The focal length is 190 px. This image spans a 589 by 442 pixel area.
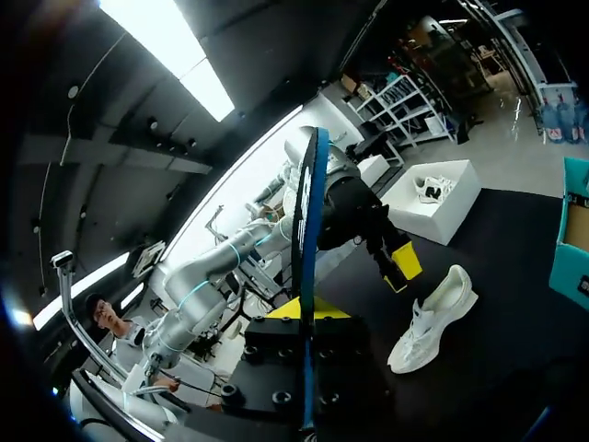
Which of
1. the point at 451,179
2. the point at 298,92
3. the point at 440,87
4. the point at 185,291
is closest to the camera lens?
the point at 185,291

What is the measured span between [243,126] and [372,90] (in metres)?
3.173

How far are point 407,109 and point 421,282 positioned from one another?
13.981 ft

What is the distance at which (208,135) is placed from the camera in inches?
140.48

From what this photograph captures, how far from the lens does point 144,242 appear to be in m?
3.626

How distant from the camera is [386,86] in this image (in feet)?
8.684

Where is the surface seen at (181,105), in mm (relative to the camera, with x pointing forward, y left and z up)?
(2042, 1934, 1850)

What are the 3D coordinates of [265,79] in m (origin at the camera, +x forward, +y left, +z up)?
(3.241, 0.933, 3.196)

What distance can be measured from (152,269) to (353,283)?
6225 millimetres

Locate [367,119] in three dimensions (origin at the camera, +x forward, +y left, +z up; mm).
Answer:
(4299, -1536, 2785)

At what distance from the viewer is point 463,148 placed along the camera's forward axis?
79.40 inches

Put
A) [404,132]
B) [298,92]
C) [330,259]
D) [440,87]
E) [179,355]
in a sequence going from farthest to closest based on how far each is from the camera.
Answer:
1. [298,92]
2. [404,132]
3. [440,87]
4. [330,259]
5. [179,355]

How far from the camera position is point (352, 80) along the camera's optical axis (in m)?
3.502

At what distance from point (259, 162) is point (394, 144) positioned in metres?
3.389

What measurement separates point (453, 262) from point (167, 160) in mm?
3528

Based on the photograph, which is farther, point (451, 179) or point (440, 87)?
point (440, 87)

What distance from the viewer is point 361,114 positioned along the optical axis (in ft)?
14.056

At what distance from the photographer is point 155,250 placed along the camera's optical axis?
3.699 metres

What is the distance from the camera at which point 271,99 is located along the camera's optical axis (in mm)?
4142

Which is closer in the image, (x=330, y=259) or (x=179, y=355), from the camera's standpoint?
(x=179, y=355)

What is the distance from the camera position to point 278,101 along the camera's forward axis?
4174 millimetres

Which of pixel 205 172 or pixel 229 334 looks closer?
pixel 229 334

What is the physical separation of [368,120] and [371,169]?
361.6 cm
